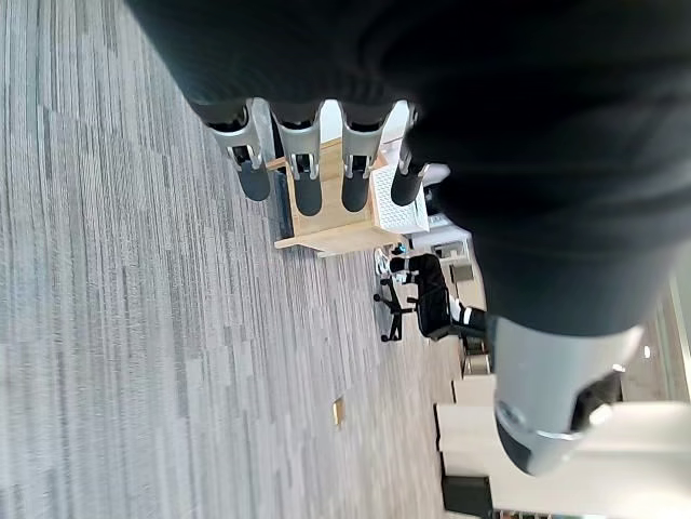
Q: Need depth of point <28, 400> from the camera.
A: 55.4 cm
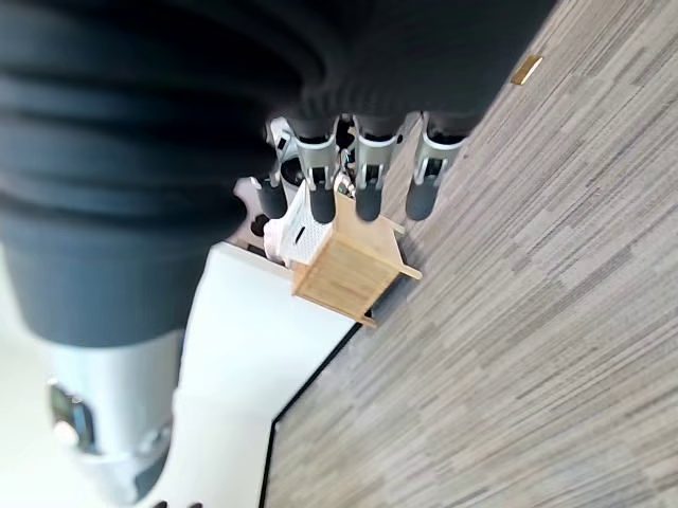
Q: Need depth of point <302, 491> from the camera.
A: 143.9 cm
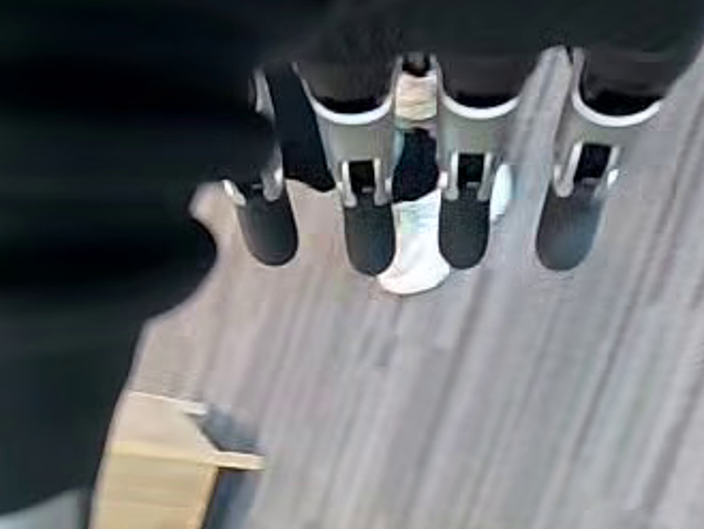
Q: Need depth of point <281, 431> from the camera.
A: 125.7 cm
